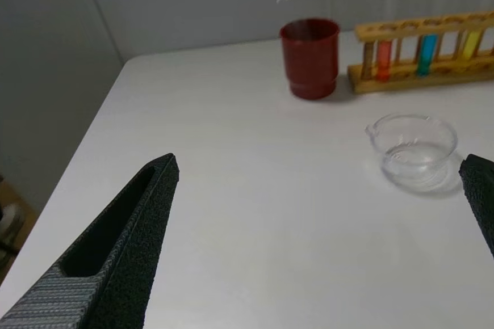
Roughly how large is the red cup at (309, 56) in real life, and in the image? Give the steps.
True size ≈ 11.4 cm
Opposite edges: (309, 19), (309, 99)
Apparent size = 99 - 19 = 80 px
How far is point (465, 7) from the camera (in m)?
0.67
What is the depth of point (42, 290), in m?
0.07
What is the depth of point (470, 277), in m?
0.31
